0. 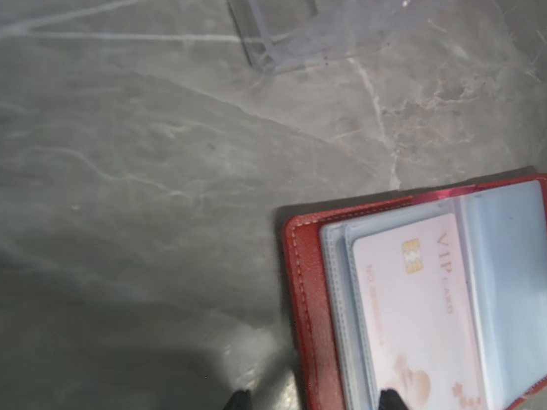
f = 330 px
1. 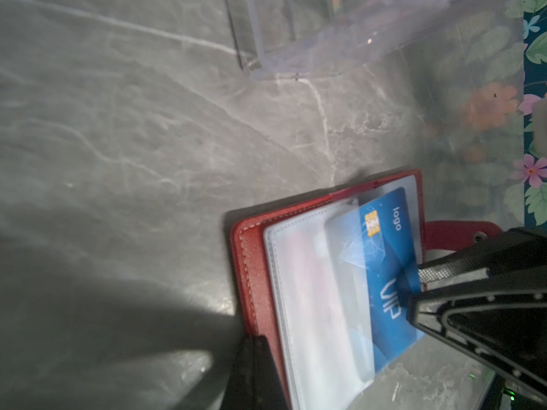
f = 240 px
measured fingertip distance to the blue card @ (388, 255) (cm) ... 9
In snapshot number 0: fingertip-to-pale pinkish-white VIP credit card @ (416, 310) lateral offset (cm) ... 4 to the right
